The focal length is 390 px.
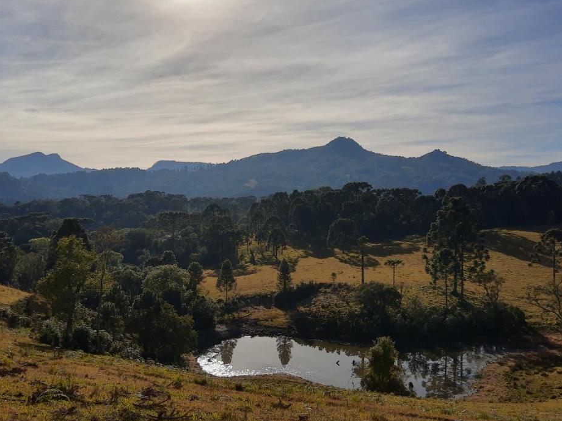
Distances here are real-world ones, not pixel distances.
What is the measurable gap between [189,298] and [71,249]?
3338 centimetres

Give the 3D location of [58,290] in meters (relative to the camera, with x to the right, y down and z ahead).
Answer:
(-21.66, 7.84, 36.65)

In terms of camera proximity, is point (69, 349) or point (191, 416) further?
point (69, 349)

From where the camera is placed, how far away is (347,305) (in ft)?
238

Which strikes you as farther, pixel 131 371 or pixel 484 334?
pixel 484 334

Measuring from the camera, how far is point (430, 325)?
6336cm

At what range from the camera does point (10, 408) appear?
1440 centimetres

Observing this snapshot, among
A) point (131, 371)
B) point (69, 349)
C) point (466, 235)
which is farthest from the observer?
point (466, 235)

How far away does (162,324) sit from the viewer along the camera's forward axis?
47.2m

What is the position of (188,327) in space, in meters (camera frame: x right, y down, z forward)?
(-11.86, 14.94, 49.33)

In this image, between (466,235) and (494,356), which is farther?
(466,235)

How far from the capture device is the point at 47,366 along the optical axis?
2297 cm

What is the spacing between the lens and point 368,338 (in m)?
65.1

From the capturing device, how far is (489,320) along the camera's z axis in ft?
211

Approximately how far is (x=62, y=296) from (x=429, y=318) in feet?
173

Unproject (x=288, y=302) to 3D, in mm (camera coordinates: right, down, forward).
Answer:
(1270, 18473, 78745)

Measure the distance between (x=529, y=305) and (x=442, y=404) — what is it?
4673 centimetres

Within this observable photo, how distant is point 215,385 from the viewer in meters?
26.4

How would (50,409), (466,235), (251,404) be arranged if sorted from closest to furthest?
(50,409), (251,404), (466,235)

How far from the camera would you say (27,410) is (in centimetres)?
1454

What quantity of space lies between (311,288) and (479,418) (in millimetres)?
55863

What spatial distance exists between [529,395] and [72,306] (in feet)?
160

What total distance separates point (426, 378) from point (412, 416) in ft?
105
